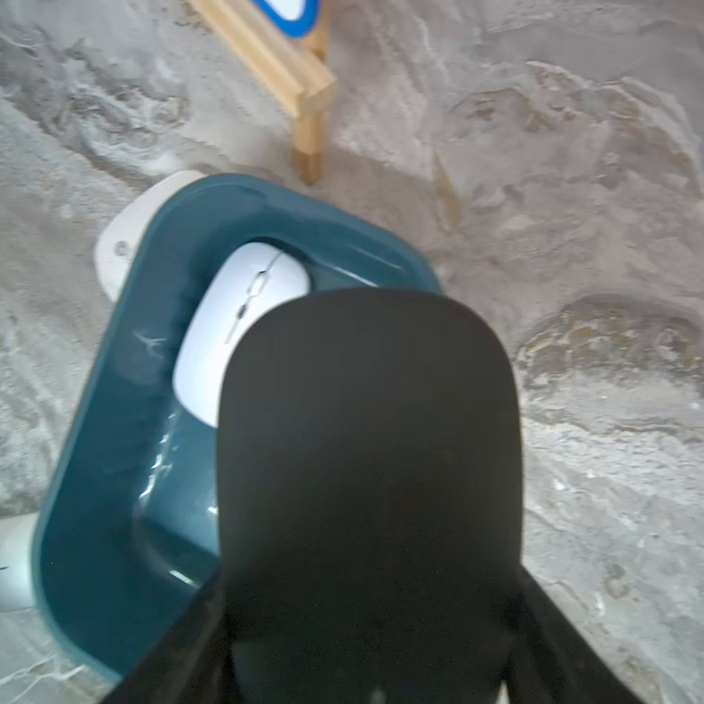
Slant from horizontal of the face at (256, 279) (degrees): 4 degrees
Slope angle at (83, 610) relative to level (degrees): 85 degrees
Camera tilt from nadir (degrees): 9 degrees
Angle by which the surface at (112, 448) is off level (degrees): 77 degrees
